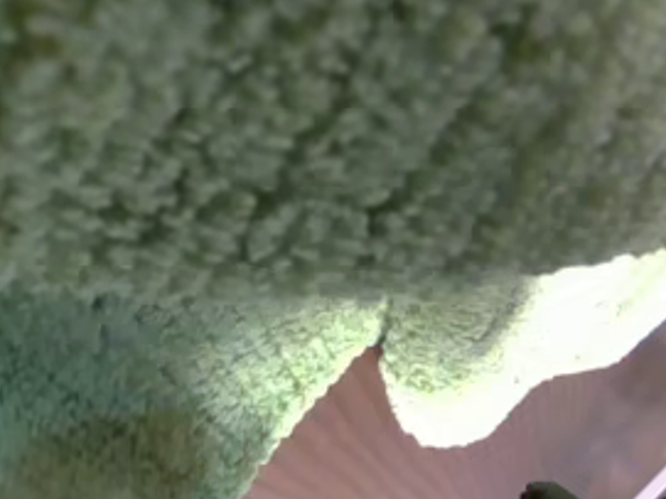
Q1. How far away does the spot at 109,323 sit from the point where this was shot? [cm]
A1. 9.0 cm

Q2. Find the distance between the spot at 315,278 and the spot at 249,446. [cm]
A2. 7.1 cm

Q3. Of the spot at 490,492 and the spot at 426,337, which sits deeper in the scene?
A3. the spot at 490,492

